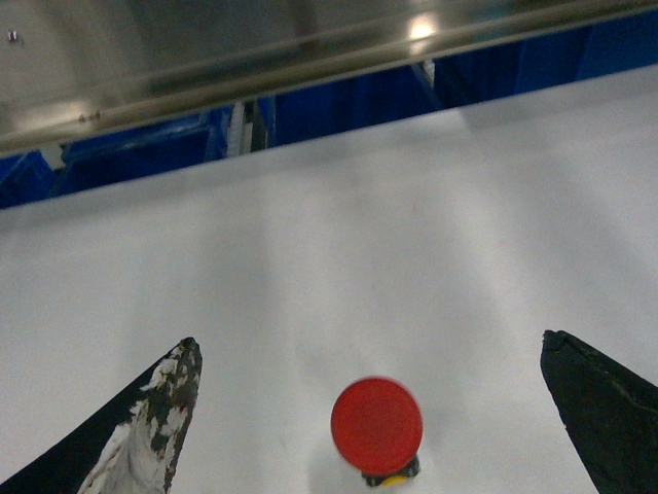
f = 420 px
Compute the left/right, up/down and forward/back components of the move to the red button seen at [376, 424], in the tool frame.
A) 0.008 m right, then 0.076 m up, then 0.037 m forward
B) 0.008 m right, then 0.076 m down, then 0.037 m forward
B
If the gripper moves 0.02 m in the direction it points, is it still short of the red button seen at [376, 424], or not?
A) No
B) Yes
B
